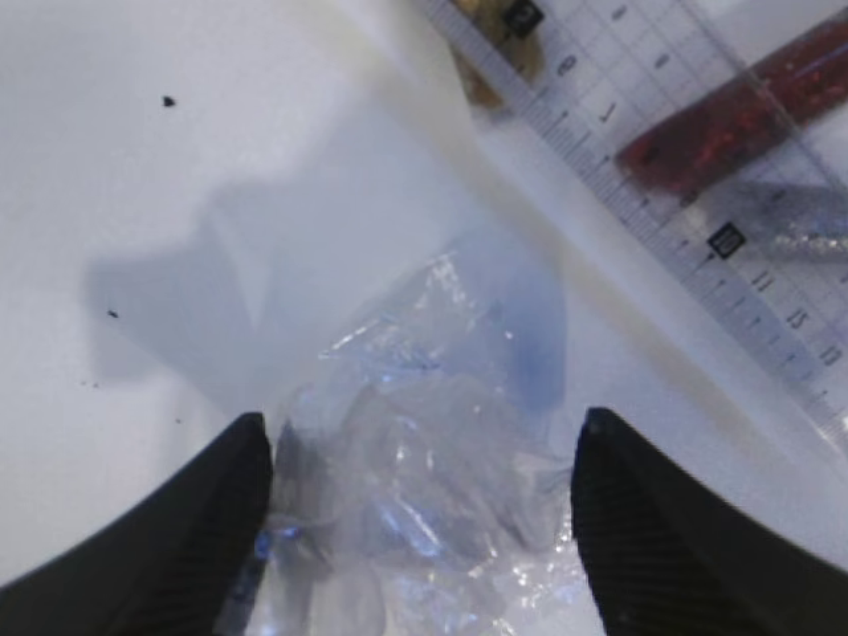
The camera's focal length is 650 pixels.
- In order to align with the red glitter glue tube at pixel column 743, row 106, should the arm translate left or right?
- Right.
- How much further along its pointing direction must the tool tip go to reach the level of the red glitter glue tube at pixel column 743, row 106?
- 1.1 cm.
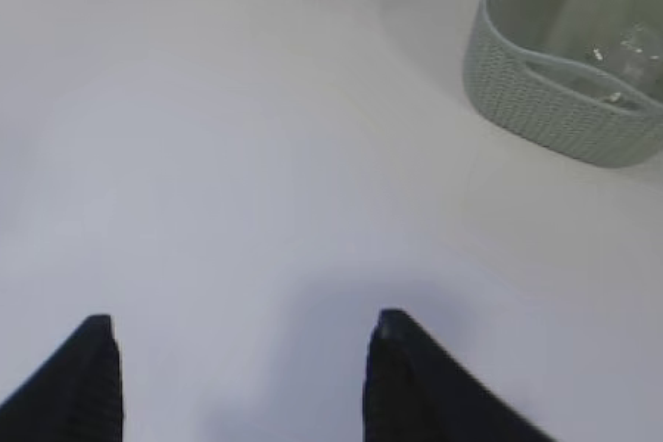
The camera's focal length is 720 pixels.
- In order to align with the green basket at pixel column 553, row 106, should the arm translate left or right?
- Right.
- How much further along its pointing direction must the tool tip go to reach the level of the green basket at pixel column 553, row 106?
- 31.3 cm.
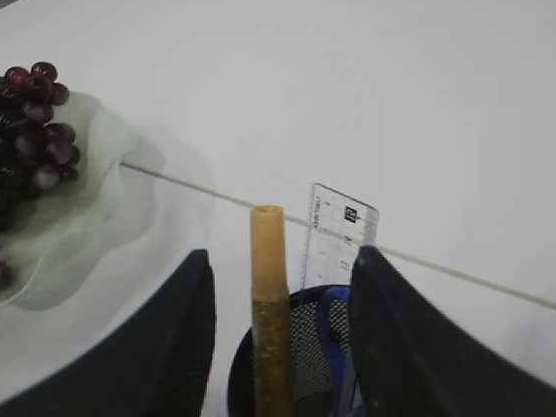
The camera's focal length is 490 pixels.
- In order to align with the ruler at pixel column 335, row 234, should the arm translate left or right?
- Right.
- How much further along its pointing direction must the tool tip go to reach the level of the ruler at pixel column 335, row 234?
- 5.9 cm.
